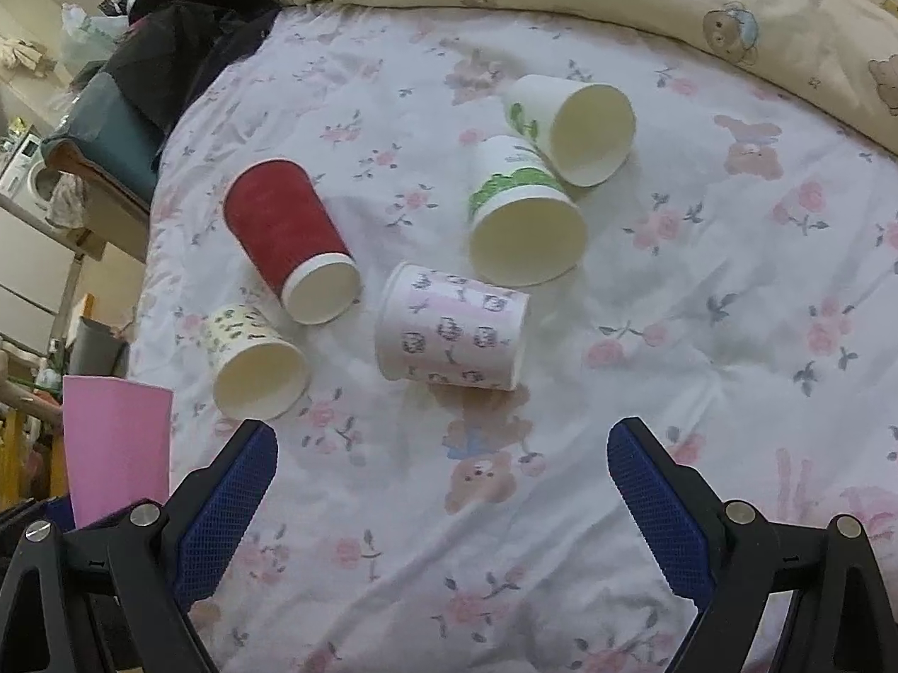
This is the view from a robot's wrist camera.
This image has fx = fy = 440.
1. If someone wrongly assumed the red cup at pixel (276,214) and the pink plastic cup at pixel (114,421) were equally far from the camera, would they underestimate or overestimate how big the pink plastic cup at pixel (114,421) is compared with the red cup at pixel (276,214)?
(1) underestimate (2) overestimate
2
2. With x set to the red cup at pixel (276,214)'s center column, would img[:, :x] contain the pink plastic cup at pixel (114,421)'s center?
(1) no (2) yes
2
3. If every pixel's x is replaced by the image width minus x, which side of the pink-patterned cup at pixel (445,328) does the red cup at pixel (276,214) land on, right or left?
(1) left (2) right
2
4. With scissors working down from the picture's top, which of the red cup at pixel (276,214) or the pink-patterned cup at pixel (445,328) do they reach first?
(1) the red cup (2) the pink-patterned cup
1
5. If this image loads line by line from the top down, which of the red cup at pixel (276,214) or the pink plastic cup at pixel (114,421) appears on screen first?
(1) the red cup (2) the pink plastic cup
1
6. Moving straight from the camera at a steady speed, which of the pink plastic cup at pixel (114,421) or the red cup at pixel (276,214) would be reached later?
(1) the red cup (2) the pink plastic cup
1
